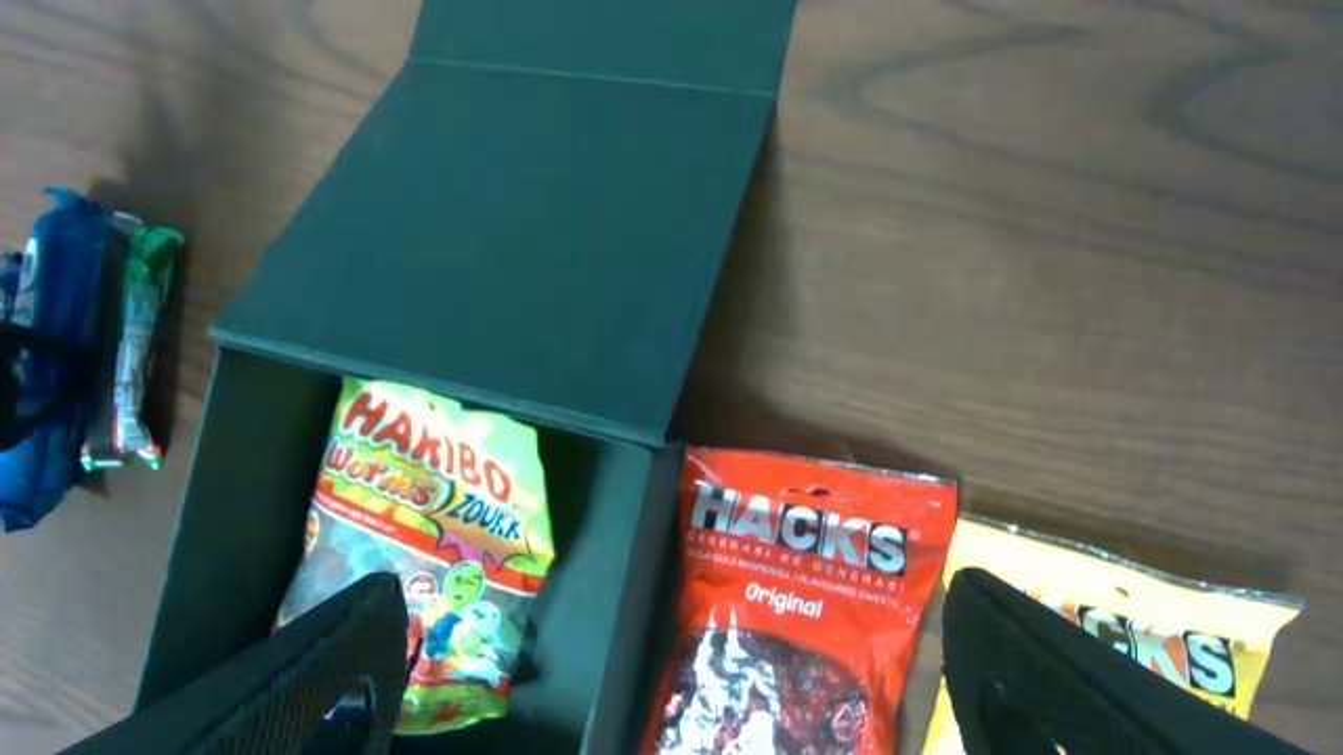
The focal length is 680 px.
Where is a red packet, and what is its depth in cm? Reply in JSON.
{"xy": [813, 535], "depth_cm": 28.0}
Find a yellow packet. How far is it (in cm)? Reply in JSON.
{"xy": [1197, 628], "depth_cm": 25.3}
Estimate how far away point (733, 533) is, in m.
0.28
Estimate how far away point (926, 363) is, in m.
0.30
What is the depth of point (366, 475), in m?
0.33
